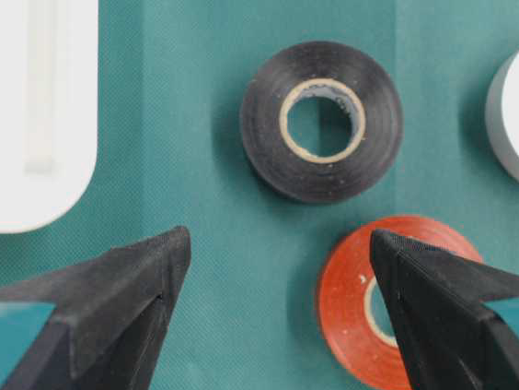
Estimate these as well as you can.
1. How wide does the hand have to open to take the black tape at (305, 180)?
It measures about 68 mm.
